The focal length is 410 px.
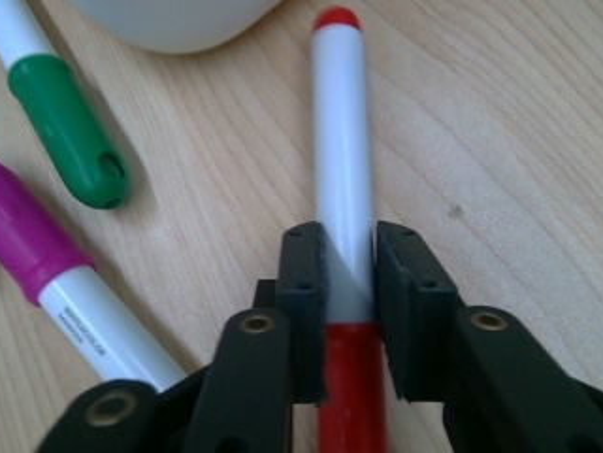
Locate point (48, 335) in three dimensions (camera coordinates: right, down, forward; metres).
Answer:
(-0.068, 0.029, 0.111)

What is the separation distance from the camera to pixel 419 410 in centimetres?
9.0

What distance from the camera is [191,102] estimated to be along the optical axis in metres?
0.125

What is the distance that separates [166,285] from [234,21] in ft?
0.243

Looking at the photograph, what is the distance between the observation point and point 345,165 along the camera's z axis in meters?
0.090

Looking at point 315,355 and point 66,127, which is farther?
point 66,127

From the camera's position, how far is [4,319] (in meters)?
0.112

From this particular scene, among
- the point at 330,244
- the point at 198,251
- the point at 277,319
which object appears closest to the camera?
the point at 277,319

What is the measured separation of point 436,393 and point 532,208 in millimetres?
66

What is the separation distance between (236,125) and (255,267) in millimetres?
43

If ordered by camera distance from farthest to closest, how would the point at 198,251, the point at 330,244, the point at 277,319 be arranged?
the point at 198,251 → the point at 330,244 → the point at 277,319

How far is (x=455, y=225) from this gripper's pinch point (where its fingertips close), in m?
0.032

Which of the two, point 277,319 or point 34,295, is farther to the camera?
point 34,295

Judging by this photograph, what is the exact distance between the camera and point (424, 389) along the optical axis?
7.4 centimetres

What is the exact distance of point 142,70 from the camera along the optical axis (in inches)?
5.05

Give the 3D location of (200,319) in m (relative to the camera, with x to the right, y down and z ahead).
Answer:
(-0.027, 0.025, 0.110)

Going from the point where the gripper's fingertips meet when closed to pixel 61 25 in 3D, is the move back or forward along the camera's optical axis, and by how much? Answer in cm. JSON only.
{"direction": "forward", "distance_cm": 2.1}

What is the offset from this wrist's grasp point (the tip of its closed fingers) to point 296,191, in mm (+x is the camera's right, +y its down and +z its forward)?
(-13, -17, 5)

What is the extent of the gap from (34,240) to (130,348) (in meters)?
0.036

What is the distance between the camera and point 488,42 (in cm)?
12.5

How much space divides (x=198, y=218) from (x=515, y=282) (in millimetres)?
89

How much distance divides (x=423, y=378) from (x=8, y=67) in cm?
13.4

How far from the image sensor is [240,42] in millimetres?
129

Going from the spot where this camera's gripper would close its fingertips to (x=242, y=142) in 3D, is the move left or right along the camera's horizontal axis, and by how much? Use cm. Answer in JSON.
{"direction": "left", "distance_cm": 2.9}

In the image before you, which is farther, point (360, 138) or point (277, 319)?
point (360, 138)

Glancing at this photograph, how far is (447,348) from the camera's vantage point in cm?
7.1

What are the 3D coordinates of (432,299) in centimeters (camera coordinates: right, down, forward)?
(2.2, 1.2, 6.9)
